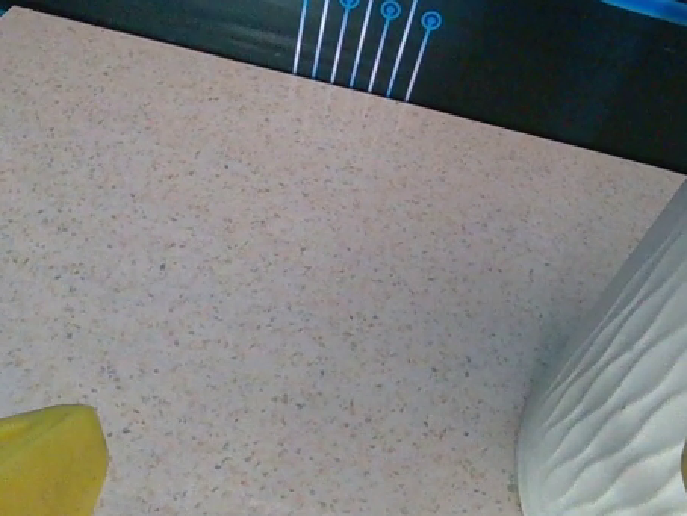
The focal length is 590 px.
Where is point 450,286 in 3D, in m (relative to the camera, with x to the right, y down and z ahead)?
(0.078, 0.021, 0.429)

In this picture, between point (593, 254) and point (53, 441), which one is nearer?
point (53, 441)

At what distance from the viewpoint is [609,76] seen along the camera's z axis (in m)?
0.512

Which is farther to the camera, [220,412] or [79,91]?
[79,91]

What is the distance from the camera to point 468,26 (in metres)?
0.498

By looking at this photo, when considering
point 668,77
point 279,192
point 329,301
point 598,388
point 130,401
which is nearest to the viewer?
point 598,388

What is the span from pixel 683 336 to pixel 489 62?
1.231ft

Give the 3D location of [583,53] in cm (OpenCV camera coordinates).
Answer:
(21.4, -18.2, 50.0)

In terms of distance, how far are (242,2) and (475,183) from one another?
260mm

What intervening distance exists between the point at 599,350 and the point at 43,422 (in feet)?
0.811

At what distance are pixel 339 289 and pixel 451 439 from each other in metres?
0.122

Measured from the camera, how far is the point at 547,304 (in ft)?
1.429

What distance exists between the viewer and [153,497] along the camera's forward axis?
0.311m

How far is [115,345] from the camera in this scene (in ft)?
1.172

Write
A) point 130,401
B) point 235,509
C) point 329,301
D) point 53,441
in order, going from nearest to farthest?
point 53,441
point 235,509
point 130,401
point 329,301

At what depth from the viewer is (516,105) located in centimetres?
54.9

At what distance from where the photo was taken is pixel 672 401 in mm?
214

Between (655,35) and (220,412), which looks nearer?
(220,412)

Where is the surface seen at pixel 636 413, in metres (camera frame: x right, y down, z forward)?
(0.119, 0.064, 0.235)

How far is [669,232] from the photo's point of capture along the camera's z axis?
0.746 ft

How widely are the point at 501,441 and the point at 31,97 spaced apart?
1.415 feet

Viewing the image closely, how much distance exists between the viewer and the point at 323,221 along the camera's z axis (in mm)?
446

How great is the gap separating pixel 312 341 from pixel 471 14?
311 mm
